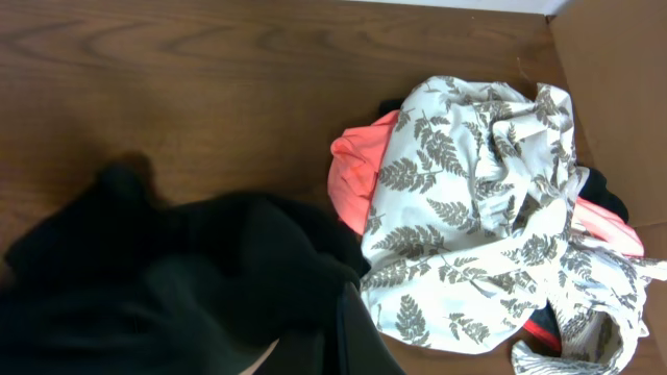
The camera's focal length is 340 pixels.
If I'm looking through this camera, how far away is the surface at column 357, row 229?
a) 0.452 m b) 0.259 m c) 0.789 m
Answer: a
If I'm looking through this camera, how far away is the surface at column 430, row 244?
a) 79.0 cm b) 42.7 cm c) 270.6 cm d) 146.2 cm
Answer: b
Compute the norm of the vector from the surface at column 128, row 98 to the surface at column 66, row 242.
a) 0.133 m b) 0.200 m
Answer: b
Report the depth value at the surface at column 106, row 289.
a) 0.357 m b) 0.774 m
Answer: a
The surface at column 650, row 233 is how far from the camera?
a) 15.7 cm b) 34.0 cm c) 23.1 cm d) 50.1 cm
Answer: d
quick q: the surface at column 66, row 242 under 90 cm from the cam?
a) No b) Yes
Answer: b
